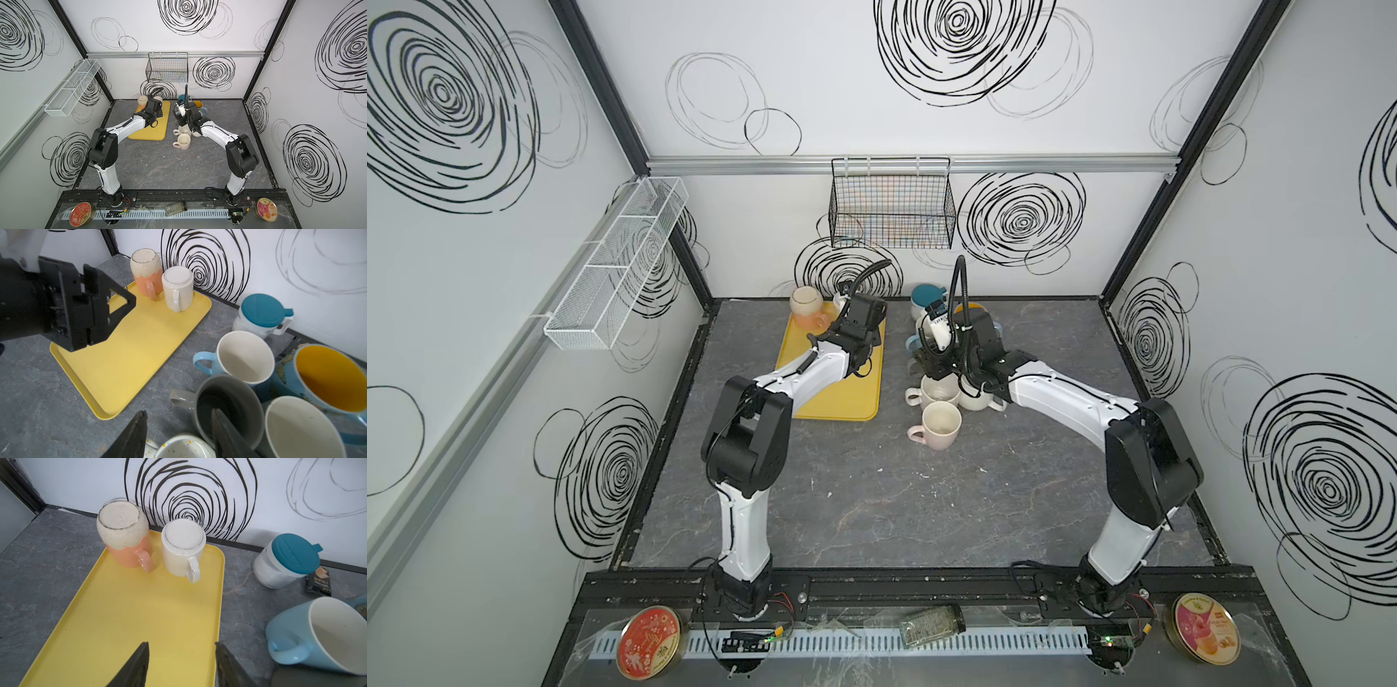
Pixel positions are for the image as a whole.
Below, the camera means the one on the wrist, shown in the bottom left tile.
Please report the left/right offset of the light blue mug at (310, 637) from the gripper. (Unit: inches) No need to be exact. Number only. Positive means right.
+6
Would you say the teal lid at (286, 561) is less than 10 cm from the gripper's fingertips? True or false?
false
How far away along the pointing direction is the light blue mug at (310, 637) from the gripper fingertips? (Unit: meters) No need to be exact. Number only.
0.04
